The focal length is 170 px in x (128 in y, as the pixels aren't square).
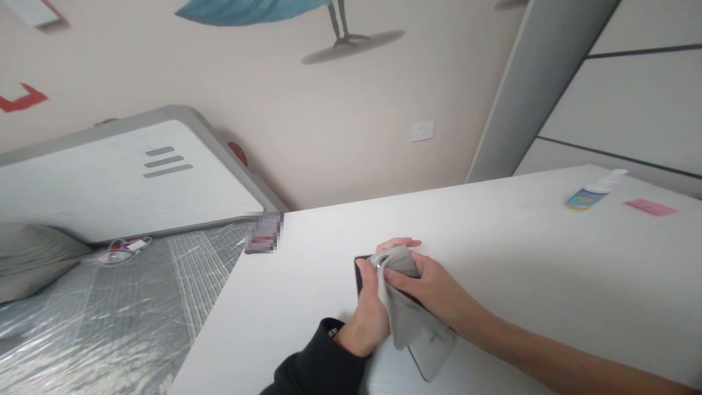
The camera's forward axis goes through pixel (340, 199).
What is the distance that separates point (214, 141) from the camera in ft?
1.888

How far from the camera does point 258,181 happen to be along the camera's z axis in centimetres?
74.2

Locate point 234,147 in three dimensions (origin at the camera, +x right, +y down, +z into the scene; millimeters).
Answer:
(-427, -281, 704)

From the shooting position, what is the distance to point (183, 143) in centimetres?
56.3

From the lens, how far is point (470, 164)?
838 mm

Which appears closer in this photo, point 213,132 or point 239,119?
point 213,132

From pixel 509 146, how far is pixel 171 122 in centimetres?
114.6

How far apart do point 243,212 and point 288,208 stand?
0.215 m

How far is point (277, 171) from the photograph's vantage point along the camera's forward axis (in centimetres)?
88.2

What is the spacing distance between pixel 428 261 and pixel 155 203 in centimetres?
109.4

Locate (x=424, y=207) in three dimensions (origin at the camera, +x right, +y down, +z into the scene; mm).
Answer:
(200, 22, 409)

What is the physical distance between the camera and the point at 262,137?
0.835m

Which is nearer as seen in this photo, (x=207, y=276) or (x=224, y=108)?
(x=207, y=276)

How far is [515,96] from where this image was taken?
570mm

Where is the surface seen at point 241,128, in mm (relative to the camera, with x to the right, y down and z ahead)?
(-456, -443, 808)

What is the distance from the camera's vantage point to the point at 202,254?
727mm

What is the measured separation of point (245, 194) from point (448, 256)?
76.1 centimetres

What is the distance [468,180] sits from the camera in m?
0.892

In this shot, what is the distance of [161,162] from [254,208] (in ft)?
1.241

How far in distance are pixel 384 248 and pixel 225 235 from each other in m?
0.823
